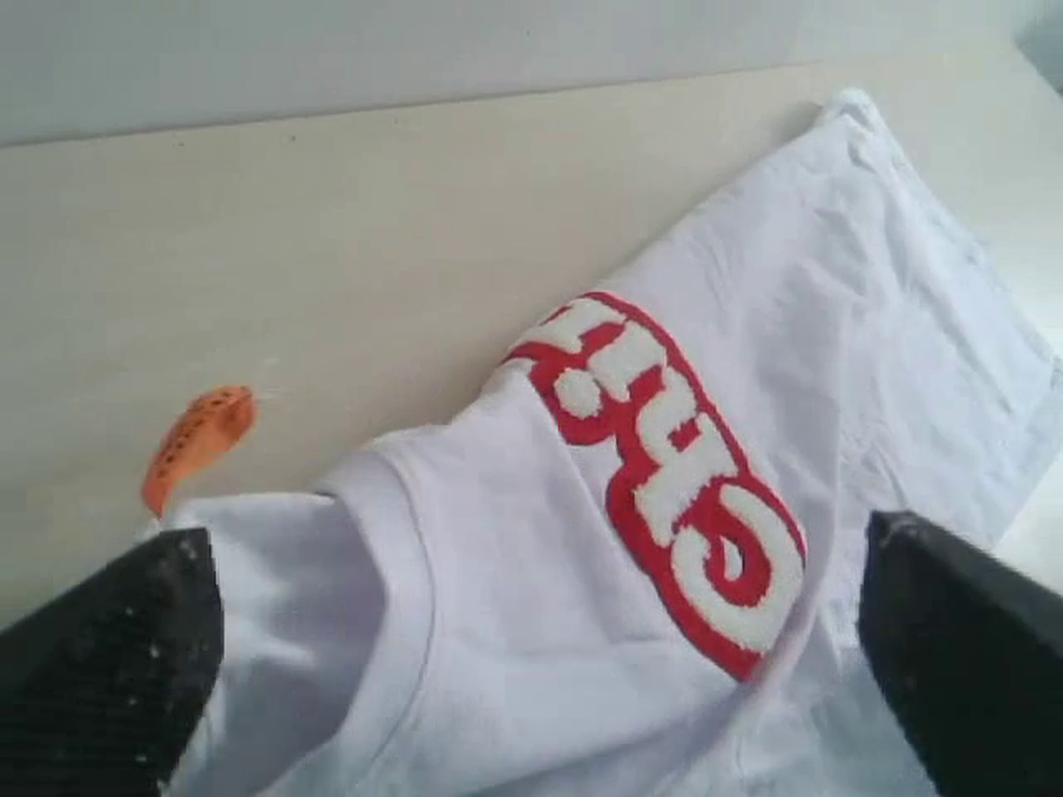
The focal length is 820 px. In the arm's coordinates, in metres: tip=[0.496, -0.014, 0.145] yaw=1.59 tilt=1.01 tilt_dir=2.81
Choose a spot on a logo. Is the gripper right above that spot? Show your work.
Logo: pixel (718, 543)
Spot straight below the gripper: (304, 714)
Error right in the image ≈ 0.148 m
Error up in the image ≈ 0.070 m
Image right, in the arm's axes = (cos(yaw), sin(yaw)) = (cos(1.59), sin(1.59)) = (-0.019, 1.000)
Image up, in the arm's axes = (-sin(yaw), cos(yaw)) = (-1.000, -0.019)
Move = error right * image right + error up * image up = 0.148 * (-0.019, 1.000) + 0.070 * (-1.000, -0.019) = (-0.073, 0.147) m
New position = tip + move = (0.496, -0.014) + (-0.073, 0.147) = (0.423, 0.133) m
Distance to move = sqrt((-0.073)^2 + 0.147^2) = 0.164 m
Lined up (within 0.02 m)? 0.164 >= 0.02, so no
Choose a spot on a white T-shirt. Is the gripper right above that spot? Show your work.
White T-shirt: pixel (582, 588)
Spot straight below the gripper: (304, 714)
Error right in the image ≈ 0.086 m
Error up in the image ≈ 0.044 m
Image right, in the arm's axes = (cos(yaw), sin(yaw)) = (cos(1.59), sin(1.59)) = (-0.019, 1.000)
Image up, in the arm's axes = (-sin(yaw), cos(yaw)) = (-1.000, -0.019)
Move = error right * image right + error up * image up = 0.086 * (-0.019, 1.000) + 0.044 * (-1.000, -0.019) = (-0.046, 0.085) m
New position = tip + move = (0.496, -0.014) + (-0.046, 0.085) = (0.450, 0.071) m
Distance to move = sqrt((-0.046)^2 + 0.085^2) = 0.097 m
Lined up (within 0.02 m)? 0.097 >= 0.02, so no
